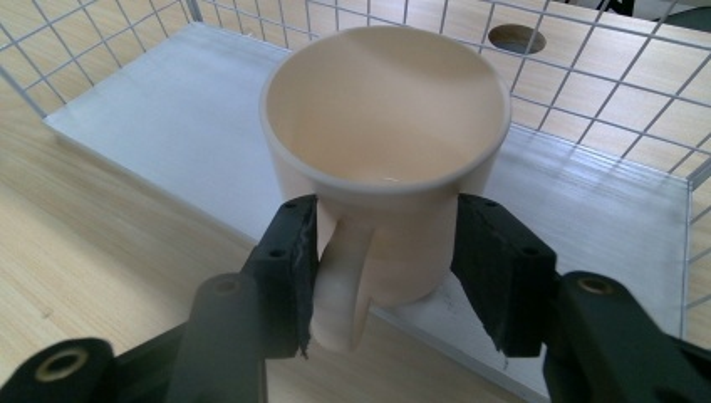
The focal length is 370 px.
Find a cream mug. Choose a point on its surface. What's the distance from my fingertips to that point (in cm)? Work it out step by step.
Where the fingertips would meet: pixel (383, 222), depth ≈ 11.2 cm
Cream mug: pixel (386, 106), depth ≈ 19.1 cm
Ahead = object depth - fingertip depth = 19.1 - 11.2 = 7.9 cm
Right of the fingertips ≈ 0.8 cm
Down from the fingertips ≈ -5.6 cm
Total distance = sqrt(ahead^2 + right^2 + down^2) = sqrt(7.9^2 + 0.8^2 + (-5.6)^2) = 9.7 cm
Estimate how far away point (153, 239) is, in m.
0.214
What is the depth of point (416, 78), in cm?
17.7
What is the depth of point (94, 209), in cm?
22.9
